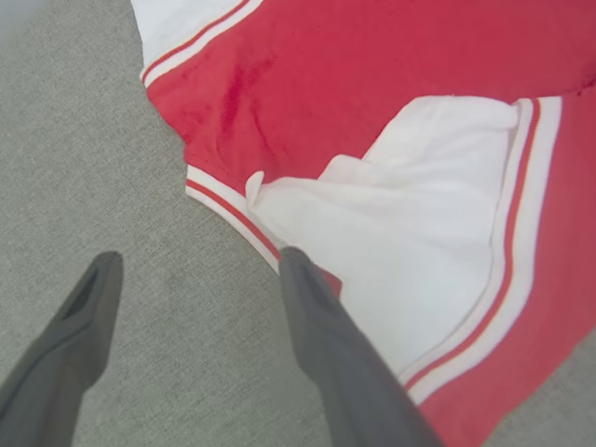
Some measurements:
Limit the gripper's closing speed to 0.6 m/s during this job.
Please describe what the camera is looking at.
A red and white piece of cloth with striped trim lies loosely spread on a plain grey surface. Two dark grey gripper fingers reach into view from the bottom, one at the left and one near the middle.
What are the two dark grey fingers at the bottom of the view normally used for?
They are normally used for grasping and holding objects.
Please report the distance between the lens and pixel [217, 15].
24.1 cm.
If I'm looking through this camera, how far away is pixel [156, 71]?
23.5 cm.
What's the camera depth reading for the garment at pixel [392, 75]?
22.4 cm.
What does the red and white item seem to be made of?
It seems to be made of soft fabric.
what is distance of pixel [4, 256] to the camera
22.1 cm.
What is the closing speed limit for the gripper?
0.6 m/s
